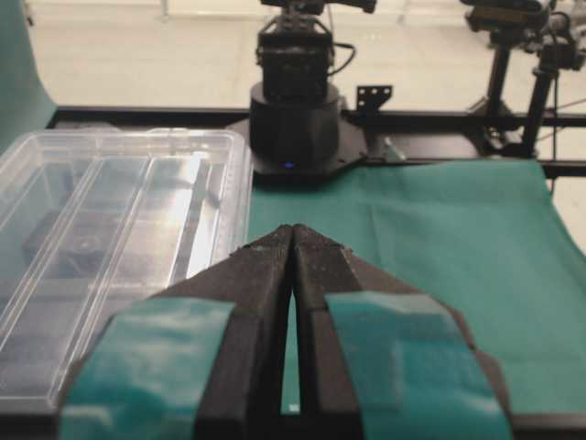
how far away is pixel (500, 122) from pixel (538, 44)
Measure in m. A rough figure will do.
0.19 m.
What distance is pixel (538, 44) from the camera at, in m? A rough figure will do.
0.69 m.
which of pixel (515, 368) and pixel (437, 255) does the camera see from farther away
Pixel (437, 255).
